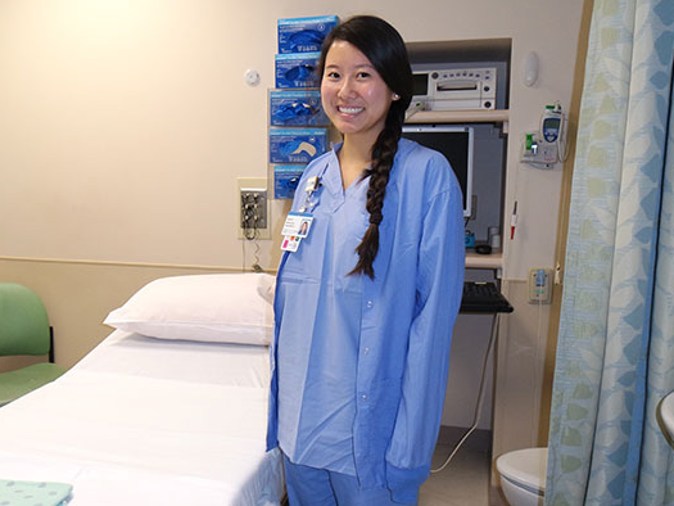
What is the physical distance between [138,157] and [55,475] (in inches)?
76.2

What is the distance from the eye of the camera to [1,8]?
320cm

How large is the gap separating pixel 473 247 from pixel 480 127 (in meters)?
0.64

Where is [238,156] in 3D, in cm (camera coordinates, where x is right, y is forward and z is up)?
(-47, 307, 46)

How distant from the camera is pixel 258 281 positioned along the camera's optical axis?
2743 mm

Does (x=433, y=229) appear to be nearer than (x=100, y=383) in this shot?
Yes

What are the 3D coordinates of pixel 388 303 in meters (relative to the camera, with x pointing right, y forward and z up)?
(0.11, 1.47, -0.11)

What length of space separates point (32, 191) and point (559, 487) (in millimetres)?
2811

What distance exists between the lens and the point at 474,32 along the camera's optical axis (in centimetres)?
286

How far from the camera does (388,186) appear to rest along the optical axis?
153 centimetres

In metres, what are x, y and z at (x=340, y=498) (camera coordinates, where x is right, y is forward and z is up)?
(0.01, 1.55, -0.59)

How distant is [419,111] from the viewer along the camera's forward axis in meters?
2.92

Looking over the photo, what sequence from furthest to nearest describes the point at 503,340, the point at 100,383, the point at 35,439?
the point at 503,340 > the point at 100,383 > the point at 35,439

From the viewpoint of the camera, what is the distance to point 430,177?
1494 millimetres

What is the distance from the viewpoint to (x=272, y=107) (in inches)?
114

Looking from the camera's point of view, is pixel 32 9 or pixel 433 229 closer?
pixel 433 229

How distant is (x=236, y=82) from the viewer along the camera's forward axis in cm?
305

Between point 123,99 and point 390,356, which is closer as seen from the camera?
point 390,356

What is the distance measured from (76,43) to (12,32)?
367 mm

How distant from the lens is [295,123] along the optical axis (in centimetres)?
289

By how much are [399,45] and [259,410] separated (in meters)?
1.16

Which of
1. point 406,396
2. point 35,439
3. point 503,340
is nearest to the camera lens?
point 406,396

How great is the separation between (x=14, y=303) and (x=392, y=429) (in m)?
2.39
